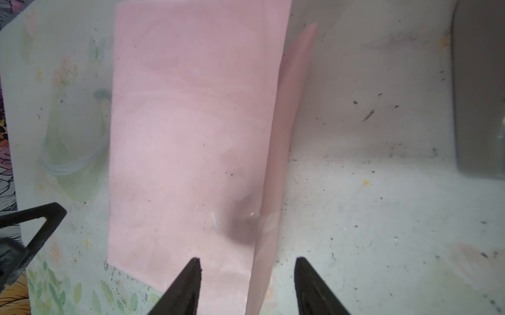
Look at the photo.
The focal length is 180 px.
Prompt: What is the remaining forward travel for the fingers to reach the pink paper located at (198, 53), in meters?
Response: 0.066 m more.

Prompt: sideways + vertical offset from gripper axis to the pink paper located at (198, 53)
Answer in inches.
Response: You'd move 1.1 in left and 3.8 in up.

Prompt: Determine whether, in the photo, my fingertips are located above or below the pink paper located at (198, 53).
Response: In the photo, the fingertips are below the pink paper located at (198, 53).

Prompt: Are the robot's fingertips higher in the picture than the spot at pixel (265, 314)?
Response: Yes.

